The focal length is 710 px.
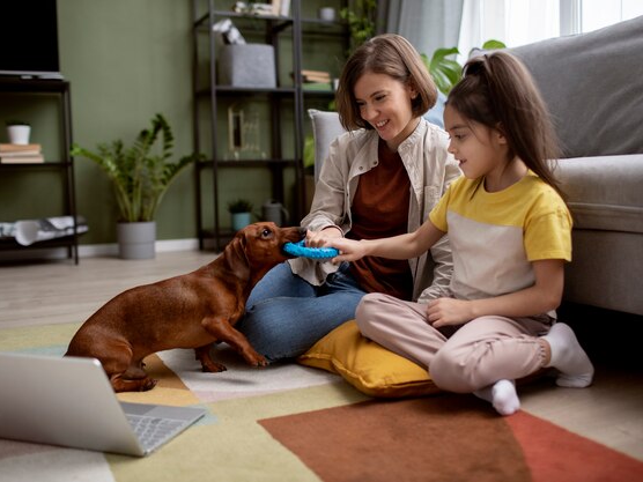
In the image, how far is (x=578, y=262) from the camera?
5.56 feet

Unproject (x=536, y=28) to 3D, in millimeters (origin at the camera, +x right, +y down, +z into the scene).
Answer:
(1047, -1039, 3488)

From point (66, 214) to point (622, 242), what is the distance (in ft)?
11.4

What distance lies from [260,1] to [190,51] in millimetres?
562

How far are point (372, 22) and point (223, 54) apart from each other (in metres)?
1.05

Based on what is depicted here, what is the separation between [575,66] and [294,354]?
1275 mm

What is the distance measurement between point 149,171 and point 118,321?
9.30 ft

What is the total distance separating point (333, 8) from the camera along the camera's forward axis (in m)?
4.82

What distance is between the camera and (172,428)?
1323mm

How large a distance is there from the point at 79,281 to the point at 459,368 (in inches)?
95.3

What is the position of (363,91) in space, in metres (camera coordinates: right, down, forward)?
(0.11, -0.37, 1.79)

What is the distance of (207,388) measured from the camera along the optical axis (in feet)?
5.32

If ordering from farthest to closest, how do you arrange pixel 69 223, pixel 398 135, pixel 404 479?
pixel 69 223 → pixel 398 135 → pixel 404 479

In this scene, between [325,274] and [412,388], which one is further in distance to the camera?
[325,274]

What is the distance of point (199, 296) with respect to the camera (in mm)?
1646

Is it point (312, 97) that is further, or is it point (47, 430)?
point (312, 97)

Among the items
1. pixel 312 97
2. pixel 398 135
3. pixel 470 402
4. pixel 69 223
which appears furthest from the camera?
pixel 312 97

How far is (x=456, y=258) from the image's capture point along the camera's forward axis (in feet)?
5.34

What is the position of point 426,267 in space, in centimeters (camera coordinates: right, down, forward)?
(27, 7, 185)

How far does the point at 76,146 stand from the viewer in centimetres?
397

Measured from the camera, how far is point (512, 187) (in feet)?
5.02

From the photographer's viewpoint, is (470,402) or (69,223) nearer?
(470,402)

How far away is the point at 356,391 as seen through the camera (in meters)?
1.57
